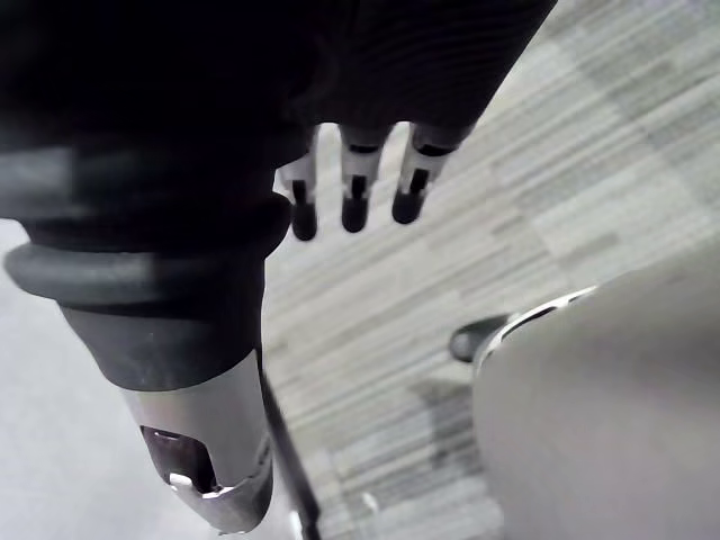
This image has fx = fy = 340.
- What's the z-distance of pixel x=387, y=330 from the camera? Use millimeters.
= 582
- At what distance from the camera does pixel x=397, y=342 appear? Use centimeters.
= 57.2
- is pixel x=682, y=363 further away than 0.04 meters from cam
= Yes.
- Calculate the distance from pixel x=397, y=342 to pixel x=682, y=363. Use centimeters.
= 52.3
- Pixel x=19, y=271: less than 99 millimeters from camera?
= Yes.
